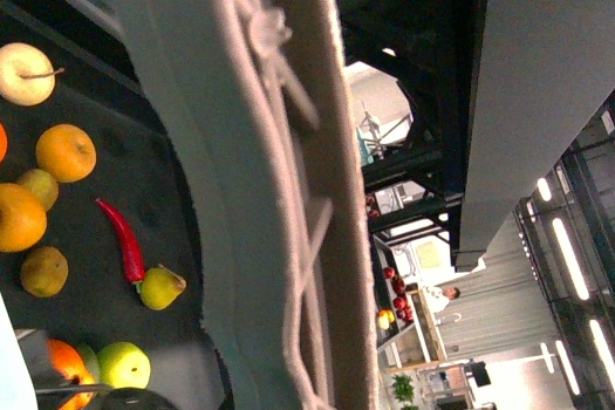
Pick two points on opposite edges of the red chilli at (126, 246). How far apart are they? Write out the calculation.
Physical span ≈ 13.7 cm
Opposite edges: (109, 203), (140, 281)
Apparent span = sqrt((140 - 109)^2 + (281 - 203)^2) = 84 px
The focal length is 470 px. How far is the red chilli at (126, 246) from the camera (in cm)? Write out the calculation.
Depth = focal length * physical span / apparent span = 470 * 13.7 / 84 = 76.7 cm
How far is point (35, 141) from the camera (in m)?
0.665
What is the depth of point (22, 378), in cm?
22.6
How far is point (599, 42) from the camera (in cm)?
29.4
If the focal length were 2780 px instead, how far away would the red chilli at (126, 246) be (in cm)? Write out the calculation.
Depth = focal length * physical span / apparent span = 2780 * 13.7 / 84 = 453.4 cm
